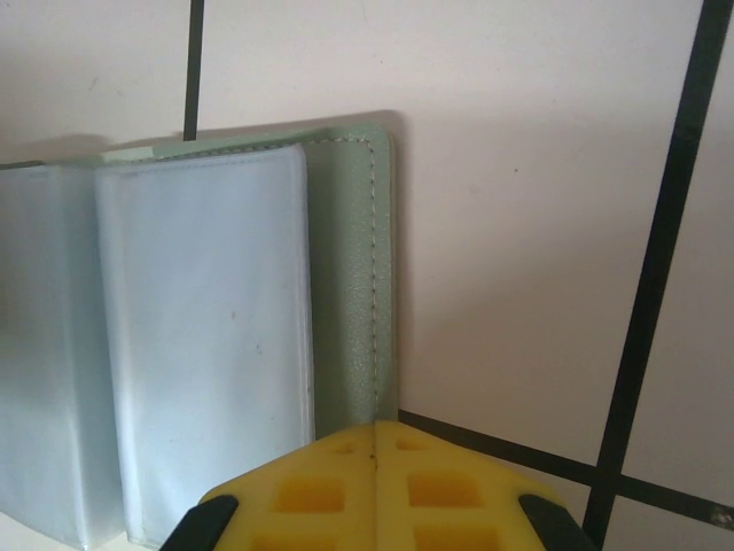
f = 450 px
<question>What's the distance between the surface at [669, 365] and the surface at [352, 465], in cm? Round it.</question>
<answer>5cm</answer>
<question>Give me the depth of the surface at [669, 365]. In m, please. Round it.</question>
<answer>0.07m</answer>
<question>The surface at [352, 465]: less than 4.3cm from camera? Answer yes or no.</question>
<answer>no</answer>
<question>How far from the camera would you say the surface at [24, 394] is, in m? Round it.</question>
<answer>0.12m</answer>
